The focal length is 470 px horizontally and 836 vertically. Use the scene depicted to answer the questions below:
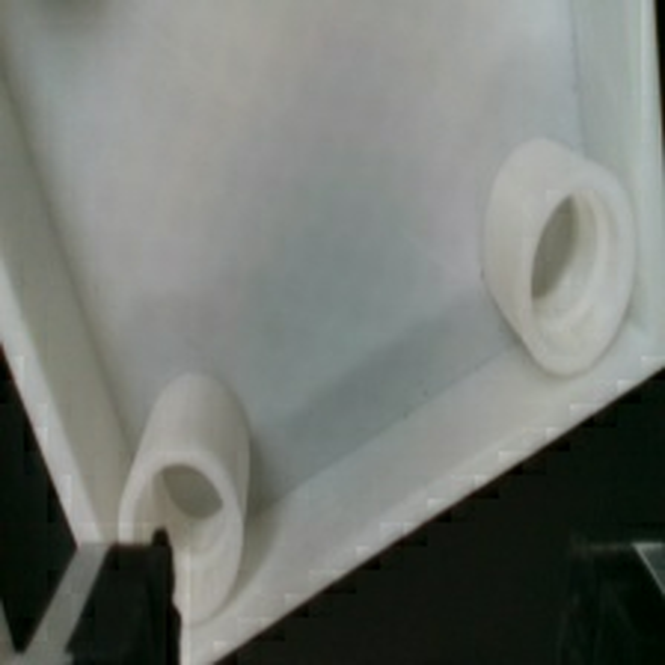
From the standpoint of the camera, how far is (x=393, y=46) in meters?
0.137

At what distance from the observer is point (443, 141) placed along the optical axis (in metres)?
0.143

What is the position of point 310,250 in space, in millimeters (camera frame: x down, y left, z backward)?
(-13, 8, -146)

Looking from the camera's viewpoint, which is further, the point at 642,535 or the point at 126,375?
the point at 642,535

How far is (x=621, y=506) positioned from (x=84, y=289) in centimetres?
19.2

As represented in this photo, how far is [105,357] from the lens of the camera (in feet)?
0.478

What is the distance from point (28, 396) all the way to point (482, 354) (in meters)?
0.132

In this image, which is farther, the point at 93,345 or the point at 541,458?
the point at 541,458

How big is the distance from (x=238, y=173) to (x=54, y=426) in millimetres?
61

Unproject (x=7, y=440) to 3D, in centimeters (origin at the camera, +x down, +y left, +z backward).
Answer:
(2.0, 10.3, -14.7)

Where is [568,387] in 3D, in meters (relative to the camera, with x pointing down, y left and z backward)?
(0.010, -0.066, -0.133)

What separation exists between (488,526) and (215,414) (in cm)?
10.1

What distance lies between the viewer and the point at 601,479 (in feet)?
0.571

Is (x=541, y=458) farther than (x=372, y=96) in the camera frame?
Yes

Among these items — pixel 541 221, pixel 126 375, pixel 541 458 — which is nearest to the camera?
pixel 541 221

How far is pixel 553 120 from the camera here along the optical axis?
0.482ft

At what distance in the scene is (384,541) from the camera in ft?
0.440

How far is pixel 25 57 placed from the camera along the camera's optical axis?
126mm

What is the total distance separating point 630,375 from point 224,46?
0.409 feet

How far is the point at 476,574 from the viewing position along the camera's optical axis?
0.176 meters

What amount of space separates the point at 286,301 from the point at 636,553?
0.100m

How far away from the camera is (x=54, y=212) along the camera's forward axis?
0.443ft

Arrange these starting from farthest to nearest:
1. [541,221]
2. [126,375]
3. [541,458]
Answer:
1. [541,458]
2. [126,375]
3. [541,221]
